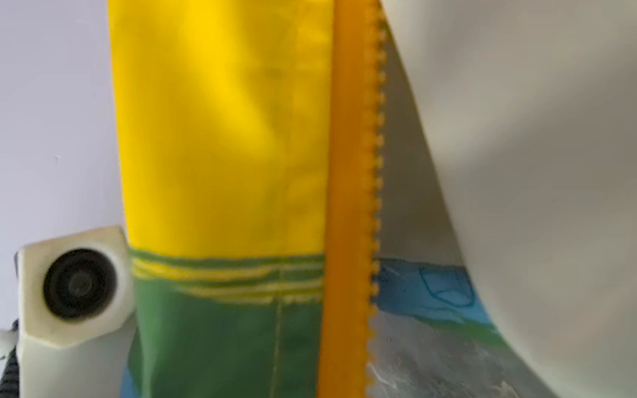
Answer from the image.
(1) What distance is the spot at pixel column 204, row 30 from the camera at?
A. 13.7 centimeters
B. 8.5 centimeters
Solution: B
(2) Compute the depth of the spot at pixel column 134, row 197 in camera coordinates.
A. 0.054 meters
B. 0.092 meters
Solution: B
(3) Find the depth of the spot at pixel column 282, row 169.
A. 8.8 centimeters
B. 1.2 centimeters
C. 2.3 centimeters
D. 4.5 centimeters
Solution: A
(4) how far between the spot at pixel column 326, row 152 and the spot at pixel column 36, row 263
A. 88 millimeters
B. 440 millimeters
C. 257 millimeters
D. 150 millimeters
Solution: A
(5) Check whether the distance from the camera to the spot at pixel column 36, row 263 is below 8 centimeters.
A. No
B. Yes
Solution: A
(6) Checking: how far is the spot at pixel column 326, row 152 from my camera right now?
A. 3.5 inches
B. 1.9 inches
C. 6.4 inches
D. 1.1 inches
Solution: A
